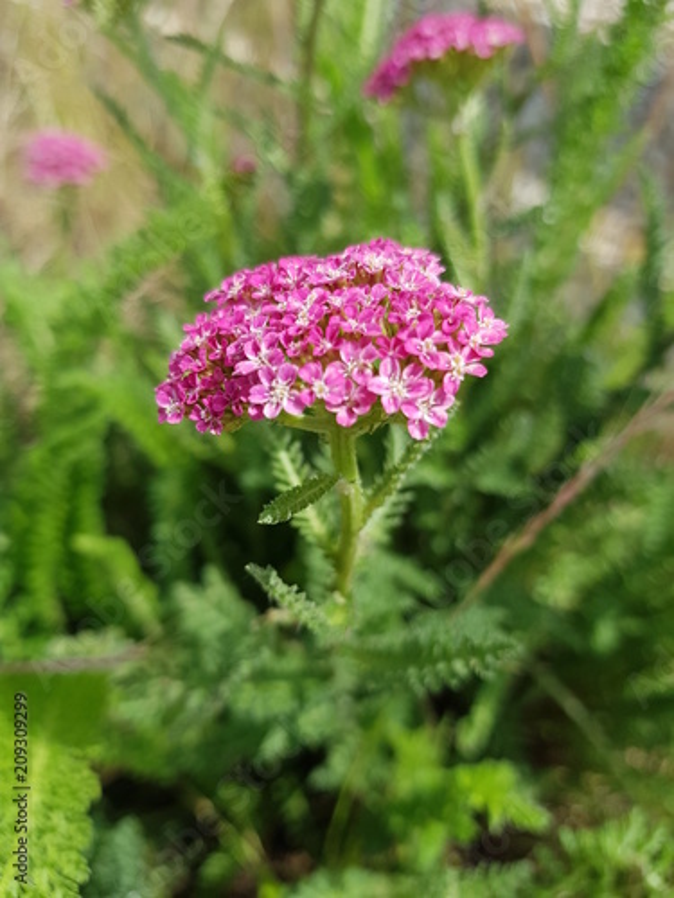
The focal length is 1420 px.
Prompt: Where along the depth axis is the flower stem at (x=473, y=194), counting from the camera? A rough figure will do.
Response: ~16 in

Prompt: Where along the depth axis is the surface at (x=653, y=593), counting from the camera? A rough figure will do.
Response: ~18 in

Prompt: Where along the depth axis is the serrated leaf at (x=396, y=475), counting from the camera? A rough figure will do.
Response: ~12 in

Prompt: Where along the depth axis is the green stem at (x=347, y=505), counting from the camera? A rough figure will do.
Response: ~12 in

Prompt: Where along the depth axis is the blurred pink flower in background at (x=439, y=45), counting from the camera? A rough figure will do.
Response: ~16 in

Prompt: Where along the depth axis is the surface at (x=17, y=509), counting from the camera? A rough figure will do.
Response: ~18 in

